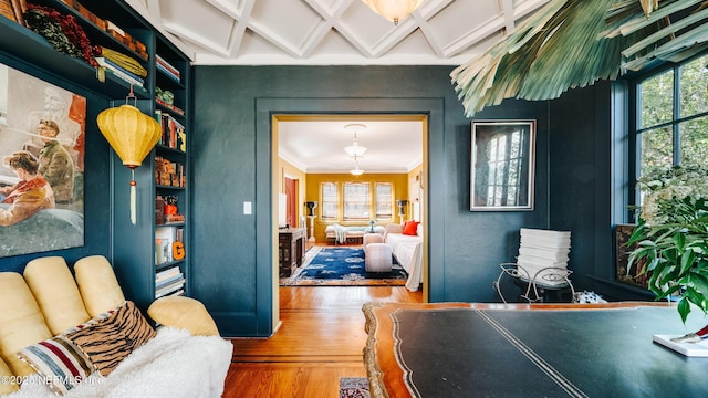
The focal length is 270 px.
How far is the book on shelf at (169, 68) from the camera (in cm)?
226.6
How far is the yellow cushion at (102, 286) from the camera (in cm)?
158.5
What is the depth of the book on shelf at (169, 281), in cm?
226.3
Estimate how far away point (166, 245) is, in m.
2.27
